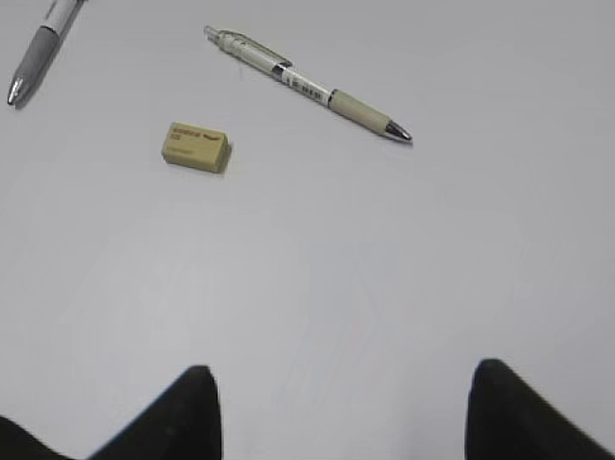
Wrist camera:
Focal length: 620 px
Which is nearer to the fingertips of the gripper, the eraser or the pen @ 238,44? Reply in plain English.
It's the eraser that's closer.

